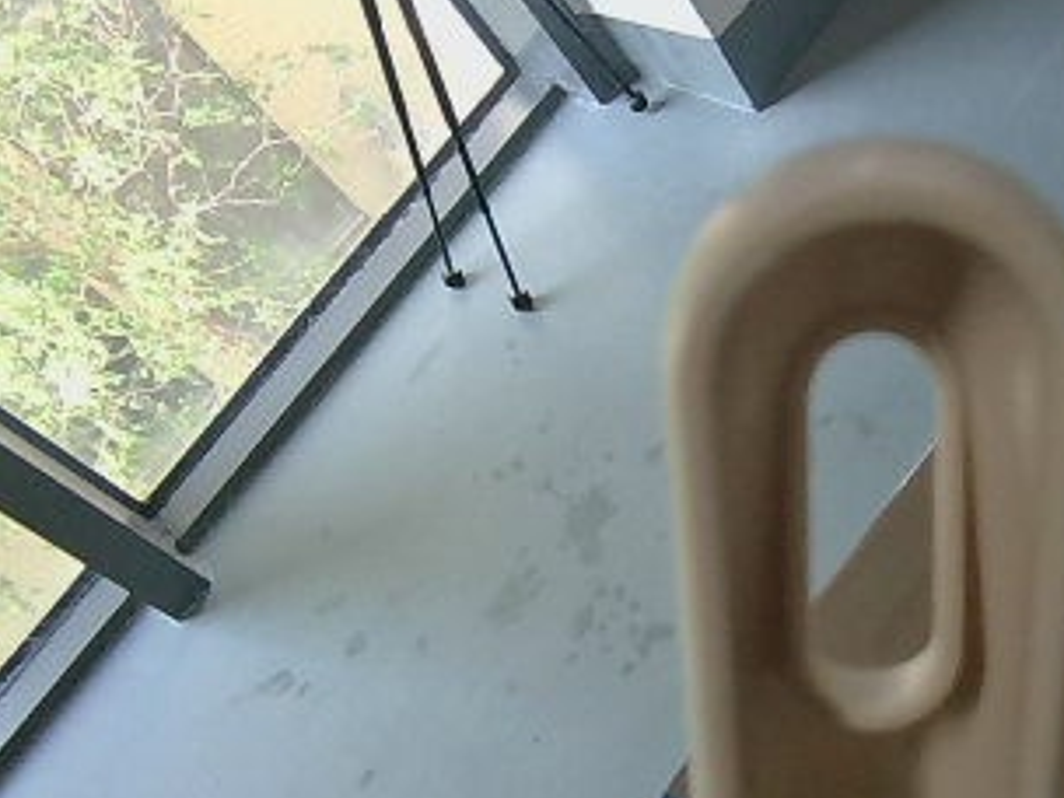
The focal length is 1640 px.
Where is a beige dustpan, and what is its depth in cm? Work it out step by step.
Pixel: (869, 796)
Edge pixels: (694, 750), (1055, 750)
Apparent size = 1055 - 694 = 361 px
Physical size: about 2.8 cm
Depth = focal length * physical size / apparent size = 1640 * 2.8 / 361 = 12.7 cm
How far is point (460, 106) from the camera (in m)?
2.099
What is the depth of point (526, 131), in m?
2.100
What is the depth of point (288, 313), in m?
2.047
